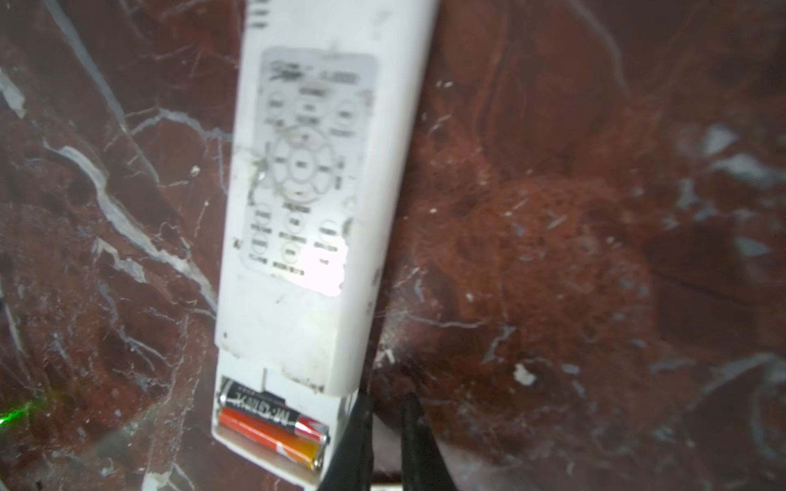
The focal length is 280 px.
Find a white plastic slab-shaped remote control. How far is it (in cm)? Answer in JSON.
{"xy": [331, 58], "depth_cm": 7.3}
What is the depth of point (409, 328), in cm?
9.3
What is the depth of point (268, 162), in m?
0.081
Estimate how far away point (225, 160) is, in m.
0.107
